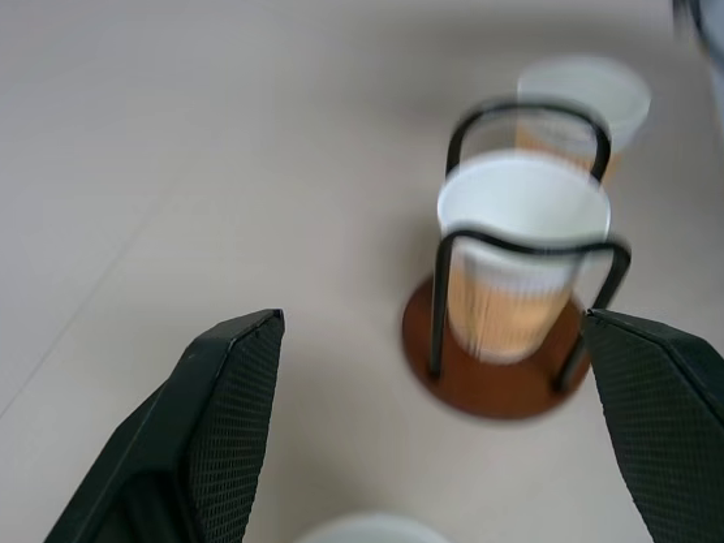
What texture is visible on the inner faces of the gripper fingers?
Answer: The inner faces have a fine, grid-like texture.
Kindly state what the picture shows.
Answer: The picture shows a gripper's two dark fingers near a white and orange cup in a round brown stand with black rails, with a similar cup behind it on a pale surface.
What is the true 3D distance from the point at (x=499, y=539) to the point @ (x=488, y=388), in centimeters?
Answer: 7.2 cm
Checking: how far is the point at (x=675, y=379) from my camera right now, in centimeters?
Answer: 7.0 cm
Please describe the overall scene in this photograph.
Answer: Two dark gripper fingers extend over a pale, smooth surface from the lower part of the view. Towards the right, a white and orange cup stands on a round brown base fitted with black, bent rails, and a similar cup stands behind it. Part of another white object is visible at the bottom edge, and a dark and pale object is partly visible in the upper right corner.
